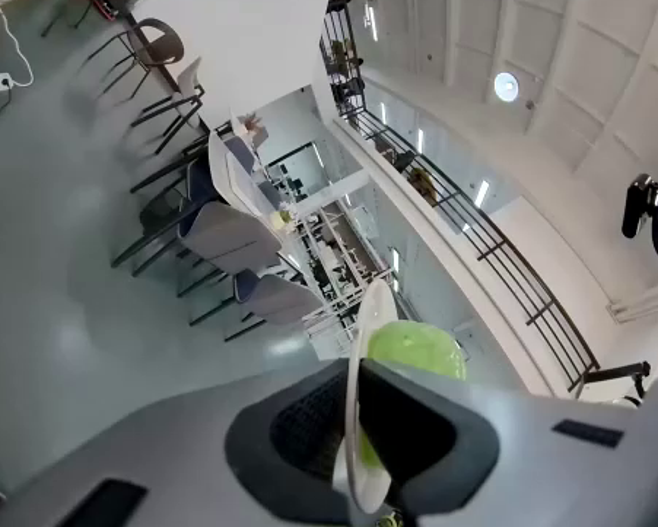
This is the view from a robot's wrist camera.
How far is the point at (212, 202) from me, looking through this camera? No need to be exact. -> 36 inches
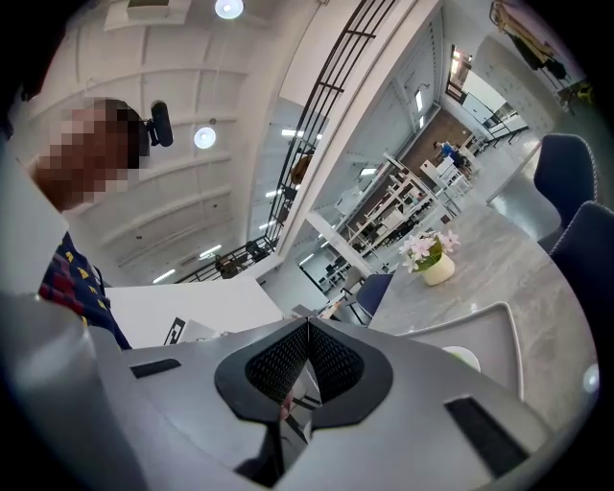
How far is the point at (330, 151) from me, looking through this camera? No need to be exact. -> 92 inches
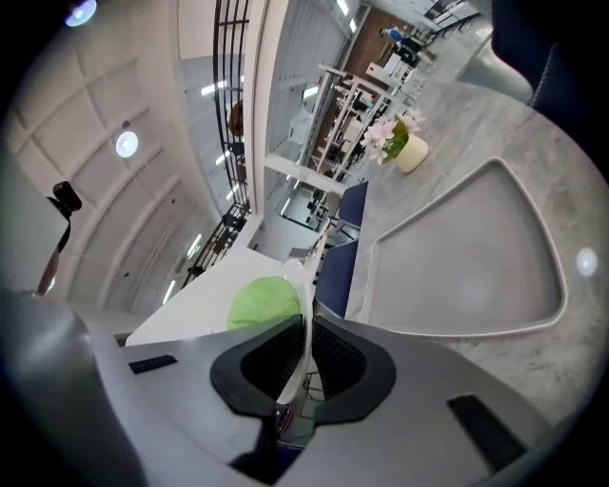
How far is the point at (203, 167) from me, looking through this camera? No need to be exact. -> 154 inches
